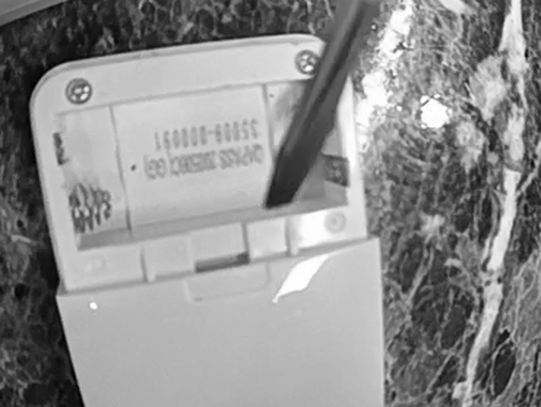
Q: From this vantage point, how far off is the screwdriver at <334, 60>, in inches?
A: That's 3.3 inches.
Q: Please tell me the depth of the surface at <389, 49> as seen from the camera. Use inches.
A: About 3.8 inches.
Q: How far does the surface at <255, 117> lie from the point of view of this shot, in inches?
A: I'd say 3.1 inches.
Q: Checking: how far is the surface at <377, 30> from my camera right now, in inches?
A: Its depth is about 3.8 inches.
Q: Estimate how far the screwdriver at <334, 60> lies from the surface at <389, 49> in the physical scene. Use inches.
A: It comes to 0.8 inches.
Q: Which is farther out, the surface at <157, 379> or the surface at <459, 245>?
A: The surface at <459, 245>, I'd say.
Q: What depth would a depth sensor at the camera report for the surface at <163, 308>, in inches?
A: Its depth is about 3.0 inches.
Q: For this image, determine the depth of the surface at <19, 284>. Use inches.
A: The surface at <19, 284> sits about 3.4 inches away.
